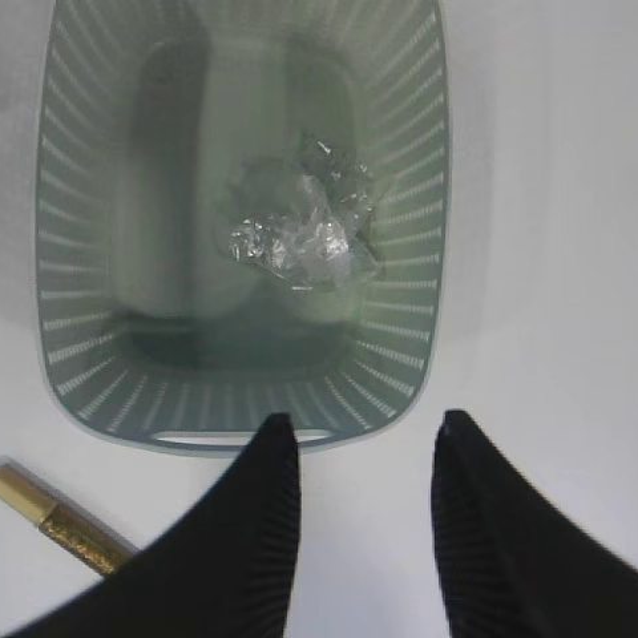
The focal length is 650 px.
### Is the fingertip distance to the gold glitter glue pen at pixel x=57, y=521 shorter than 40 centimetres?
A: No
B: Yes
B: Yes

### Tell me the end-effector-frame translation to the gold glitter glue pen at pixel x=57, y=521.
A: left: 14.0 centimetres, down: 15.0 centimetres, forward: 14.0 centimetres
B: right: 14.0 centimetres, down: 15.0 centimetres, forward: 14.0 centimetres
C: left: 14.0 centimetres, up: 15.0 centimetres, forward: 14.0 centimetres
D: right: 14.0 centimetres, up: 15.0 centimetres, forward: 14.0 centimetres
A: left: 14.0 centimetres, down: 15.0 centimetres, forward: 14.0 centimetres

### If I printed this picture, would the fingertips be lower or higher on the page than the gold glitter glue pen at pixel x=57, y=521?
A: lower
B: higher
B: higher

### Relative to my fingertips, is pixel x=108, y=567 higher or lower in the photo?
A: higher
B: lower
B: lower

